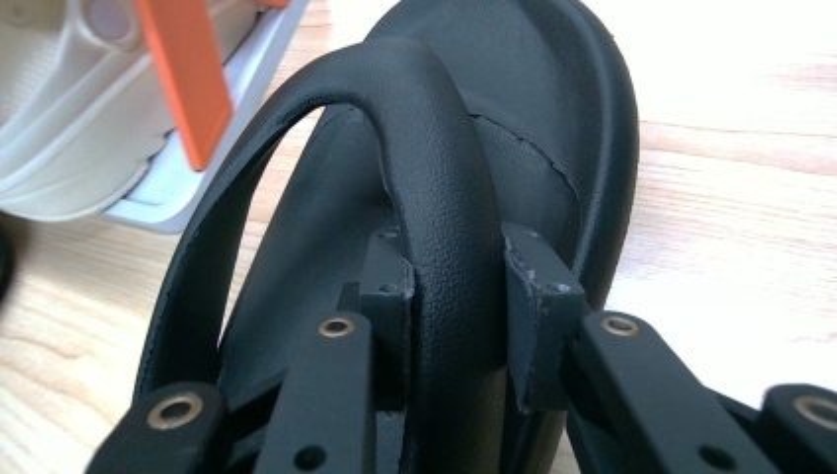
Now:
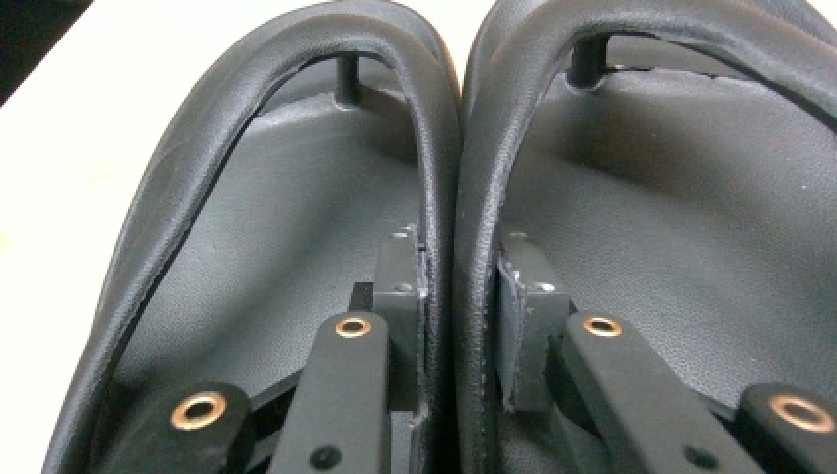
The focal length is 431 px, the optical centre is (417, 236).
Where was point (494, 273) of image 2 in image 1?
moved
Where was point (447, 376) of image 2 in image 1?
moved
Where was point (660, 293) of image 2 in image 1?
out of view
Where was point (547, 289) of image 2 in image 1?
moved
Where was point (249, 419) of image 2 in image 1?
on the gripper
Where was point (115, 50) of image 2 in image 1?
out of view
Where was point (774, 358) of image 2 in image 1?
out of view
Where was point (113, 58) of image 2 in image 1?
out of view
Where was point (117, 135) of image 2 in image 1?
out of view
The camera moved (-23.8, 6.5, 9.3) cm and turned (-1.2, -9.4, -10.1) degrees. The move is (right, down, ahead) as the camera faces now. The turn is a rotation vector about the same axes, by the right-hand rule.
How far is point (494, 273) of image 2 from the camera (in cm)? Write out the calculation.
In image 1: it moved, so can't triangulate
Depth ≈ 9.3 cm
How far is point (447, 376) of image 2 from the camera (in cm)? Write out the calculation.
In image 1: it moved, so can't triangulate
Depth ≈ 9.2 cm
